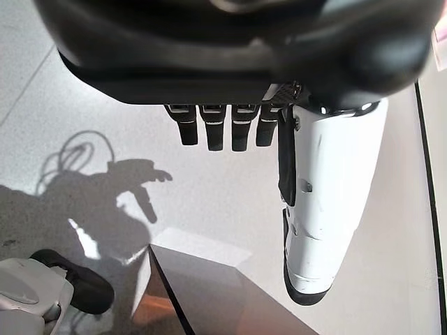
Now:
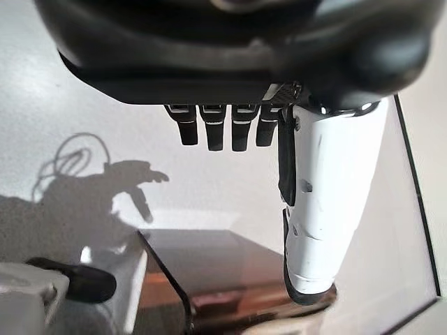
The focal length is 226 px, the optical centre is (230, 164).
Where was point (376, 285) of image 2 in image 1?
out of view
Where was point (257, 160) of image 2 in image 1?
[277, 198]
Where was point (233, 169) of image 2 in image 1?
[251, 202]
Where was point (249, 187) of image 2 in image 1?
[264, 223]
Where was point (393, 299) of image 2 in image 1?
out of view
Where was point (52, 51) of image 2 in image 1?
hidden
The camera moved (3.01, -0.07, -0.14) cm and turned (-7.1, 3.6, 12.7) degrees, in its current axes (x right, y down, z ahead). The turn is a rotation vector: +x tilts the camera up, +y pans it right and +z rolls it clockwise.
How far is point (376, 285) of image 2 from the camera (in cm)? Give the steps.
Match in image 1: out of view, so can't triangulate
Estimated depth ≈ 113.4 cm
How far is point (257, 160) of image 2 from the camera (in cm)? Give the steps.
Match in image 1: (277, 198)
Lens distortion: small
With the camera's turn undone = (277, 198) rotated by (7.1, -3.6, -12.7) degrees = (265, 160)
Disparity in x = 265 - 257 = 8 px, too small to triangulate
Estimated depth ≈ 85.0 cm
